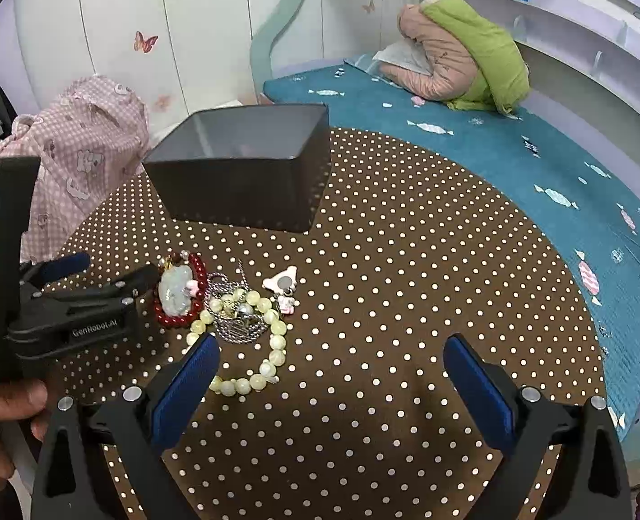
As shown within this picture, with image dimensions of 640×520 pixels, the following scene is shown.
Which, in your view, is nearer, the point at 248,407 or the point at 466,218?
the point at 248,407

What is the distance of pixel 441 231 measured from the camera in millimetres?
208

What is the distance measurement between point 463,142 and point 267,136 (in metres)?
0.869

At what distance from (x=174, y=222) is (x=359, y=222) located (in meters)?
0.173

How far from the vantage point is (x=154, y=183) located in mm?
205

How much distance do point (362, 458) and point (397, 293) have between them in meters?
0.107

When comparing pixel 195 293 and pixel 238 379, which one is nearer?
pixel 238 379

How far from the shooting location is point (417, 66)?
99.0 cm

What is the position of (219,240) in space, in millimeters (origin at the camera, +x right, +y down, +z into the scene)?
(-83, -16, 220)

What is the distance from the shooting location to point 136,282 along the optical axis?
157 mm

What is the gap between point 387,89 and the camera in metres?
1.096

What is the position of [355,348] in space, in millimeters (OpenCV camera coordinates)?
(21, 53, 160)

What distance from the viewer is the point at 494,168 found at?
0.707m

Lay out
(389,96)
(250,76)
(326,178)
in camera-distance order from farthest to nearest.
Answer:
(250,76), (389,96), (326,178)

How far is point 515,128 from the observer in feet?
2.908

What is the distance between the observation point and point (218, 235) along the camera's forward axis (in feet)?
0.732

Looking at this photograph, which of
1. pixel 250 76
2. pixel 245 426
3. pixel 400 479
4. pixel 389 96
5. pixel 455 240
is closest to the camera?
pixel 400 479

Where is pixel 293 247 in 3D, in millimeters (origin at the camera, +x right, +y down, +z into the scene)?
(-20, -10, 210)

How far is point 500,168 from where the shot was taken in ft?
2.328

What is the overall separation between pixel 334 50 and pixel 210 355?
66.89 inches

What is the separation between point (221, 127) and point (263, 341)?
0.568ft

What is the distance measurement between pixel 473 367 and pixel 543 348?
0.388 feet

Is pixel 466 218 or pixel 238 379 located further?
pixel 466 218
